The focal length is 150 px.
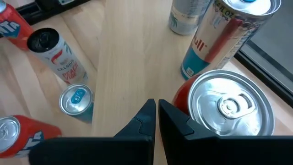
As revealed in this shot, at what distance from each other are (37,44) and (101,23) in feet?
0.869

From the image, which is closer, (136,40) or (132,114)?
(132,114)

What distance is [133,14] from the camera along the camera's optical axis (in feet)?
0.982

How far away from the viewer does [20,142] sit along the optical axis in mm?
222

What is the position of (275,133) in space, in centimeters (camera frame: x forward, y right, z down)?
(34.4, 30.3, 12.1)

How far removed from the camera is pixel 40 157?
3.5 cm

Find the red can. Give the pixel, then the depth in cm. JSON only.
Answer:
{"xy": [224, 105], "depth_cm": 9.7}

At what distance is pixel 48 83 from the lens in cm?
38.9

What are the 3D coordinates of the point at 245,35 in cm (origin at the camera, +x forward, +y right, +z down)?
(13.2, 9.0, -4.1)

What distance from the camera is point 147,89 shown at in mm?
230

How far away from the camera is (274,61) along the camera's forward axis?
4.728 feet

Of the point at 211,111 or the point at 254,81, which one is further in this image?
the point at 254,81

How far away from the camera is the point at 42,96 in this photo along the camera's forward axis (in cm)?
37.3

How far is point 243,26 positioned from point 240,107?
0.072 meters

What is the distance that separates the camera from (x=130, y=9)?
30.6 cm

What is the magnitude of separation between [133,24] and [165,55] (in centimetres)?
9.2

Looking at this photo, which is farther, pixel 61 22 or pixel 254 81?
pixel 61 22

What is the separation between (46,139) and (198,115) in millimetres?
303
